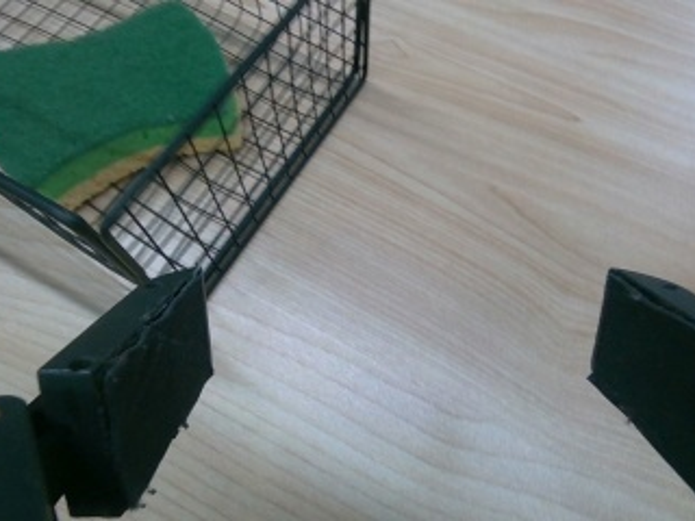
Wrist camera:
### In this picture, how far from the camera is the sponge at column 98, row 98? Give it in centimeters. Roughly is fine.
Around 19cm.

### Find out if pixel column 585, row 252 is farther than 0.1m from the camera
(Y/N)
Y.

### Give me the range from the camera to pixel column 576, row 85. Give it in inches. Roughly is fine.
Around 9in.

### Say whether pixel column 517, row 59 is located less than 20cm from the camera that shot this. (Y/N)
N.

